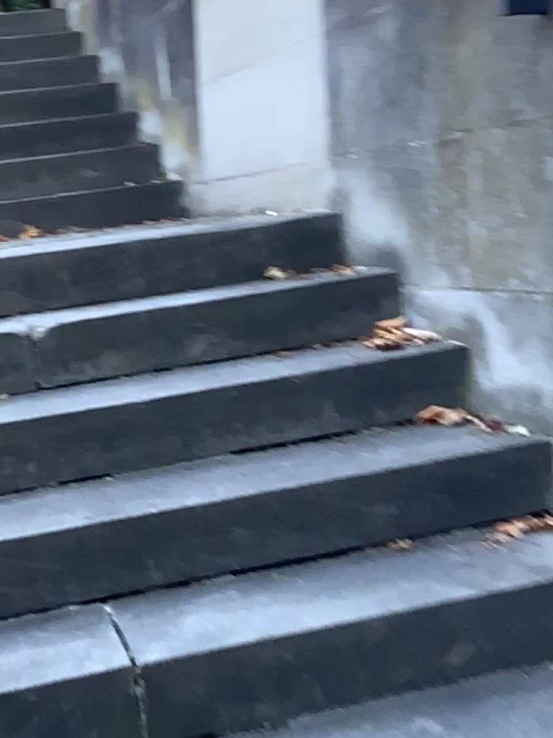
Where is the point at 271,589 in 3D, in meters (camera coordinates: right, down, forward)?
(-0.01, 0.38, 2.16)

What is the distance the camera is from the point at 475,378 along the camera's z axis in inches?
105

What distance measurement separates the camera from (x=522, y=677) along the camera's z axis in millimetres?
2032

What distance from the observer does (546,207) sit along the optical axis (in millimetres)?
2389

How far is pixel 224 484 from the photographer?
2.31 meters

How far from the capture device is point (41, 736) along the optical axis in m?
1.85

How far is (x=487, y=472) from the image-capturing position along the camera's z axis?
7.73 feet

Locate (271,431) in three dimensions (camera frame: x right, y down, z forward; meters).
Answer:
(-0.01, 0.13, 2.58)

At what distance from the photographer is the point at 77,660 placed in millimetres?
1921

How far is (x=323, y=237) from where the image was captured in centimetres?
319

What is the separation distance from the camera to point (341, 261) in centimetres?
314

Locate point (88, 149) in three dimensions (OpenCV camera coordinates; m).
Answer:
(-0.74, -0.86, 4.99)
